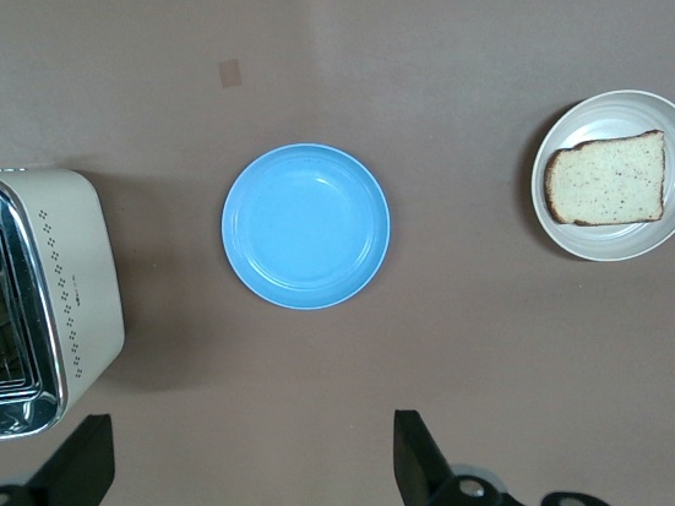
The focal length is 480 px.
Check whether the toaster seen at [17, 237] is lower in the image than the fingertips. no
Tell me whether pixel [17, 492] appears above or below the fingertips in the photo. below
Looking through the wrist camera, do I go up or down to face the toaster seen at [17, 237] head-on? up
